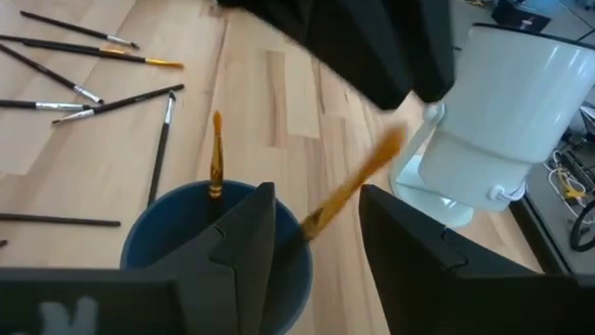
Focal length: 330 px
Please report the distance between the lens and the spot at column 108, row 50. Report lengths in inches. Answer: Approx. 15.6 in.
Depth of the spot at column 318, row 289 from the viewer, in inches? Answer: Approx. 11.1 in.
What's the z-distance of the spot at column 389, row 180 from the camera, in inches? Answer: Approx. 15.4 in.
